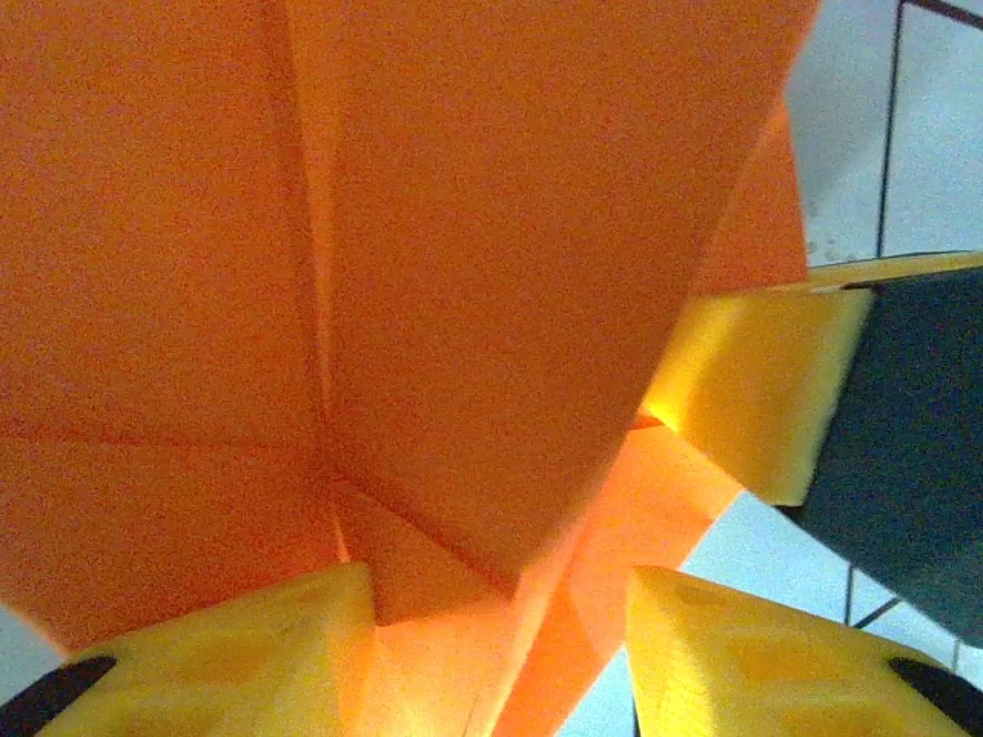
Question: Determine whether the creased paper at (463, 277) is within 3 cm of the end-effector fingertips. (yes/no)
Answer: No

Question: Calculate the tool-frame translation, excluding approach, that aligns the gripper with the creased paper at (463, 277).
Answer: 0.5 cm left; 4.7 cm up

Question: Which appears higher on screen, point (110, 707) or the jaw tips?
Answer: The jaw tips

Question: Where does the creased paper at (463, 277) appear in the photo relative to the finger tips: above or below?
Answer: Above

